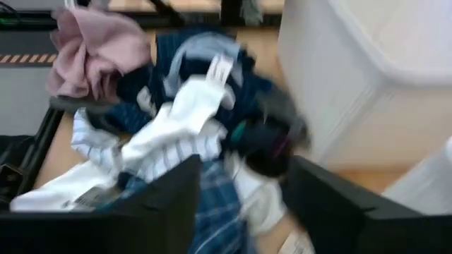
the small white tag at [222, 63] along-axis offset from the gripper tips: 30.7 centimetres.
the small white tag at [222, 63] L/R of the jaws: Left.
